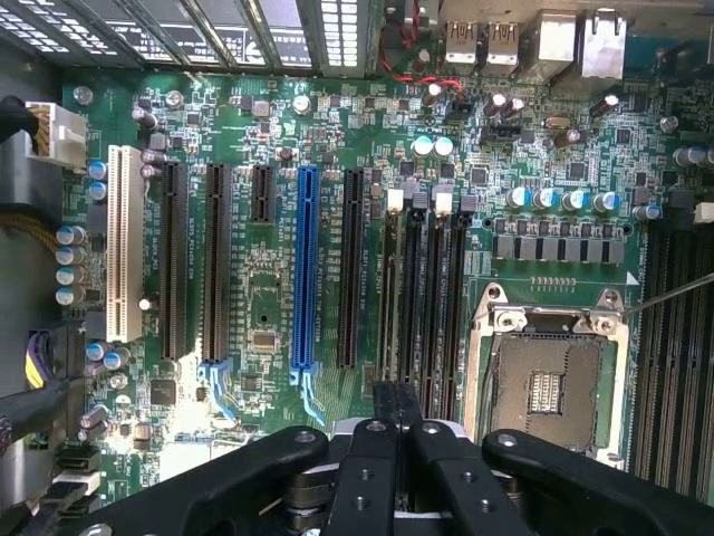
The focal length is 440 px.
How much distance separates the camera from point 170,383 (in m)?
0.205

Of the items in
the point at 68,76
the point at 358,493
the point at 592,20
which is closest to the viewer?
the point at 358,493

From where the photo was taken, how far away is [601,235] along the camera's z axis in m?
0.204

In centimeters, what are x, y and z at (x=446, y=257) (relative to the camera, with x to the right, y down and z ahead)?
(4.2, -0.7, 20.3)

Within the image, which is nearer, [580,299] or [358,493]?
[358,493]

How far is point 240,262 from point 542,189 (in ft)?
0.472

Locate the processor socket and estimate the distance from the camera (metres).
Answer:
[551,384], 0.207 metres

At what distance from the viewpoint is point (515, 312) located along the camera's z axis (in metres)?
0.202

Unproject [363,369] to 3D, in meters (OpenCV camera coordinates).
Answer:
(0.003, 0.045, 0.206)

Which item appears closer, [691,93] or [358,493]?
[358,493]

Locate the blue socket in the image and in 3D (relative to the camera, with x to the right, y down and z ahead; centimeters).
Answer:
[305, 269], at (-2.3, -0.2, 19.8)

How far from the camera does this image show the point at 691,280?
20.4 centimetres

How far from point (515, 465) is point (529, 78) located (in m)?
0.167

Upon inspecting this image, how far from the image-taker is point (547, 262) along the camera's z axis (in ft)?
0.672

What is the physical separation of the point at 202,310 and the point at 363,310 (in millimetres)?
74

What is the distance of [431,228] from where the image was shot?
0.653ft

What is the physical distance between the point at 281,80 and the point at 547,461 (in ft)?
0.595

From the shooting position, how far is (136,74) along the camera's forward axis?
0.197m

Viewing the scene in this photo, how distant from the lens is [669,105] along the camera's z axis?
0.201 m
